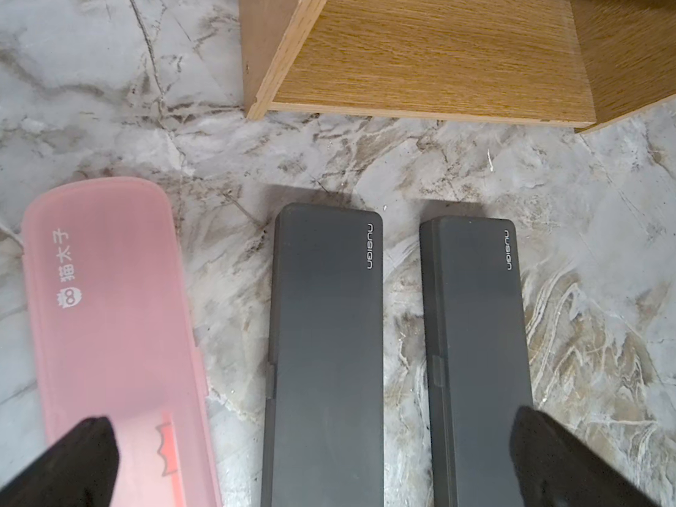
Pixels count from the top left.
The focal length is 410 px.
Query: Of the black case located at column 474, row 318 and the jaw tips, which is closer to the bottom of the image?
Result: the jaw tips
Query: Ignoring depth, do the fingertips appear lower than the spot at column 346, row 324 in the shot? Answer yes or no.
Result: yes
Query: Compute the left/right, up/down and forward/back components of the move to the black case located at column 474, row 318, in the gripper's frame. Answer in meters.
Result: 0.108m right, 0.104m down and 0.153m forward
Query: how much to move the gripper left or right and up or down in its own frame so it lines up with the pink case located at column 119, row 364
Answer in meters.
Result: 0.100m left and 0.077m down
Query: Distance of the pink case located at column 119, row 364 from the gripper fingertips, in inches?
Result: 6.1in
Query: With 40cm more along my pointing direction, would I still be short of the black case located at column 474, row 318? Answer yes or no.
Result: no
